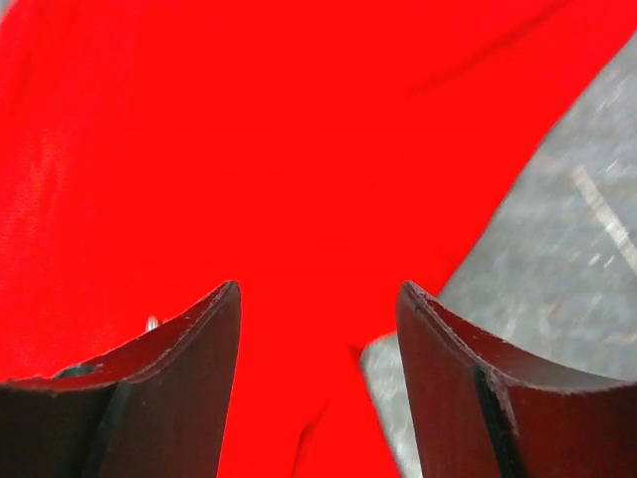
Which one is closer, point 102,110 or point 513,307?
point 513,307

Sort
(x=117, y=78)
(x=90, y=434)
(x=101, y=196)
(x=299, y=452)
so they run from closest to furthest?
(x=90, y=434) < (x=299, y=452) < (x=101, y=196) < (x=117, y=78)

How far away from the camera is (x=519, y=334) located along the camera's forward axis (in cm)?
23.9

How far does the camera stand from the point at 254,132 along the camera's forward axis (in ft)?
0.964

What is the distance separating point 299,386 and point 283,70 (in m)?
0.210

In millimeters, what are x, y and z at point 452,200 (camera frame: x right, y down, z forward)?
(79, -23, 254)

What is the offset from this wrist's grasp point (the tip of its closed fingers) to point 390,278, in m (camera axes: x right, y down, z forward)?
(0.044, 0.007, 0.113)

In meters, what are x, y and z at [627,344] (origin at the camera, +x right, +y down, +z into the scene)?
(0.163, 0.055, 0.223)

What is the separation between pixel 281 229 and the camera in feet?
0.931

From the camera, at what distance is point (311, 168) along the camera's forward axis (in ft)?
0.924

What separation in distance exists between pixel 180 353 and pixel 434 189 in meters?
0.205

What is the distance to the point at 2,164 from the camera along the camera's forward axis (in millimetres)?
343

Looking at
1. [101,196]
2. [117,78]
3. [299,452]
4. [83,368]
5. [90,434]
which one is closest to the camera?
[90,434]

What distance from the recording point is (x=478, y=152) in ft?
0.826

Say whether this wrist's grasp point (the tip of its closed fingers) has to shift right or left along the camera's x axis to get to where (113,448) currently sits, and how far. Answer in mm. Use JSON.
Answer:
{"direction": "left", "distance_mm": 28}

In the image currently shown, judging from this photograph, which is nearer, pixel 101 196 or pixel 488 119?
pixel 488 119

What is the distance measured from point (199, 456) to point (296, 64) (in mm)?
255

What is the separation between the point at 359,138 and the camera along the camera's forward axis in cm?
27.4

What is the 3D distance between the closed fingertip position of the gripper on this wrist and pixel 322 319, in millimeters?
125

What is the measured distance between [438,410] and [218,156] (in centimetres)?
24.1

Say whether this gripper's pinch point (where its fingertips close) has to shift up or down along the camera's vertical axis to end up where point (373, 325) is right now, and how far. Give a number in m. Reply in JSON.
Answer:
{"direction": "down", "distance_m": 0.035}

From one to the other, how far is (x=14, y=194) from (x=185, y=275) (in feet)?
0.529

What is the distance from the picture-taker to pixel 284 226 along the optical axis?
0.284m

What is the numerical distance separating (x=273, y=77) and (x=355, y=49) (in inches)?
2.32

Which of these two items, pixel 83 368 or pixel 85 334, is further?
pixel 85 334

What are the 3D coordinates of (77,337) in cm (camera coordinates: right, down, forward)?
(-18.4, 7.5, 32.7)

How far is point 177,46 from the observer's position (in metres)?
0.320
